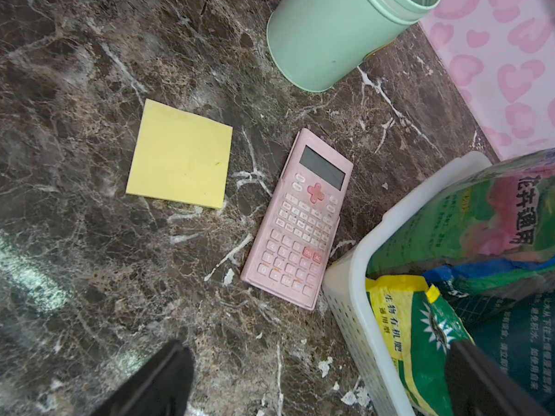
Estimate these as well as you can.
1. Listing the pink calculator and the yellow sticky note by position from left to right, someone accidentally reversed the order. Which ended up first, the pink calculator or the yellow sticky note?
the pink calculator
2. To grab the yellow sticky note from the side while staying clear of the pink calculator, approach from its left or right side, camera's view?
left
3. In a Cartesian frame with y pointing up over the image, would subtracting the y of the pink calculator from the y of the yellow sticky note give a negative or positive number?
positive
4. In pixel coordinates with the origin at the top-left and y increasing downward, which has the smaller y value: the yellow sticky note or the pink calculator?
the yellow sticky note
